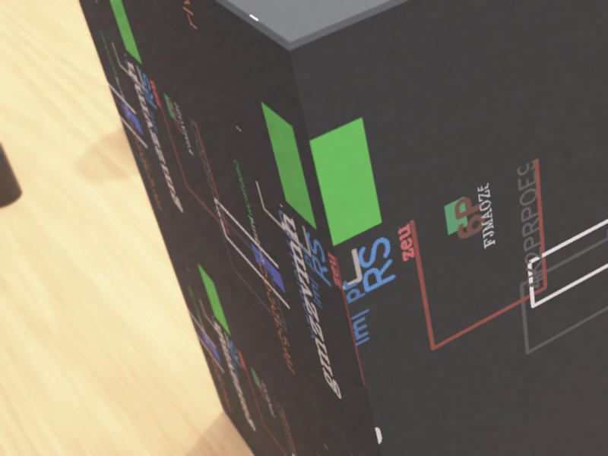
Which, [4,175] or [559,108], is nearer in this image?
[559,108]

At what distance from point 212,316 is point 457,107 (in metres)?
0.161

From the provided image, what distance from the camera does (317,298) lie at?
0.630 ft

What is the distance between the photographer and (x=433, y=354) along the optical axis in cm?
19.3

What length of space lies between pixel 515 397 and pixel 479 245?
0.044m

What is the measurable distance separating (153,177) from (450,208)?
142 mm

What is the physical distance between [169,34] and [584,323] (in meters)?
0.107

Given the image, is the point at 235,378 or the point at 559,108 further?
the point at 235,378

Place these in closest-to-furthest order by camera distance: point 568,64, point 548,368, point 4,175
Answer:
point 568,64 < point 548,368 < point 4,175

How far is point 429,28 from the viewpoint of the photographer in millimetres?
157

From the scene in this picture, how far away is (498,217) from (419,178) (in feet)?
0.072

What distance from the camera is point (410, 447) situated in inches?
7.98

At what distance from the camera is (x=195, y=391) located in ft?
1.294

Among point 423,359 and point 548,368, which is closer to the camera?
point 423,359

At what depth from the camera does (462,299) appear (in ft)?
0.623

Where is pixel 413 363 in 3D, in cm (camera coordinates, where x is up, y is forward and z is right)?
(-2.6, 19.2, 2.1)

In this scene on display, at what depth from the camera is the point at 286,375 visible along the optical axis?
9.77 inches

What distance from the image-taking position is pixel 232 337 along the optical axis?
295 mm

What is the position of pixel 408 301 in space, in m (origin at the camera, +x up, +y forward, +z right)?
(-0.014, 0.183, 0.019)

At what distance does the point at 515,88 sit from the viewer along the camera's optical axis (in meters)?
0.172

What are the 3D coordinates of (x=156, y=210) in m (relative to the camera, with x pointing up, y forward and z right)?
(0.006, 0.320, -0.048)

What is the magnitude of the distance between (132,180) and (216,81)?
356 millimetres

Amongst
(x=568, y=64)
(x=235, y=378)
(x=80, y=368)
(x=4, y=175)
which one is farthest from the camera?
(x=4, y=175)
